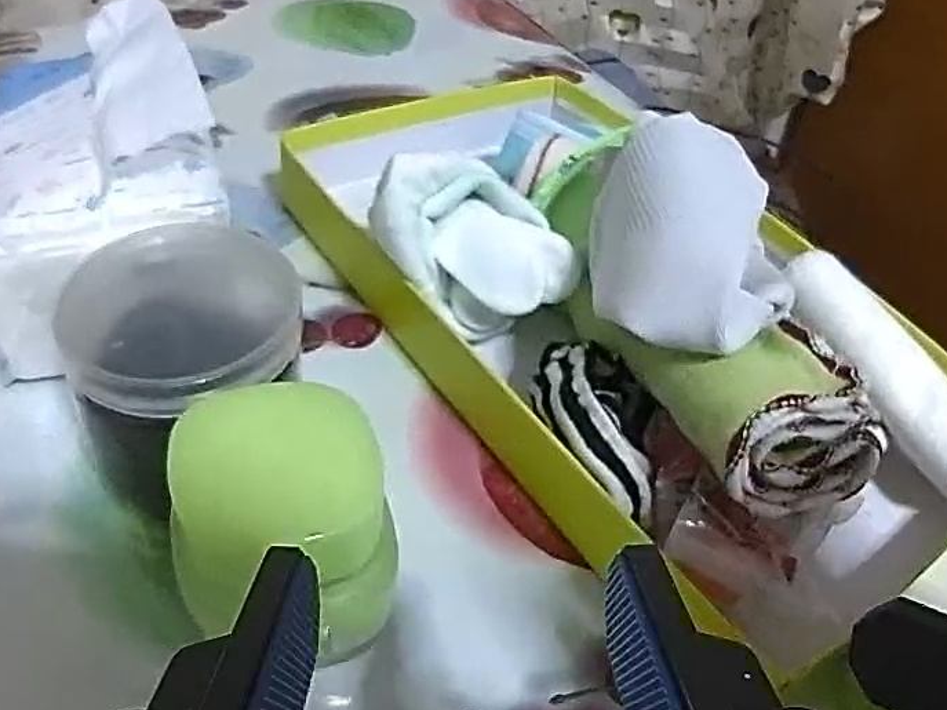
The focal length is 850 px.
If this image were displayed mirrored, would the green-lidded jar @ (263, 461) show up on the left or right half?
Right
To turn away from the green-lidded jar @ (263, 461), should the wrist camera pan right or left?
Right
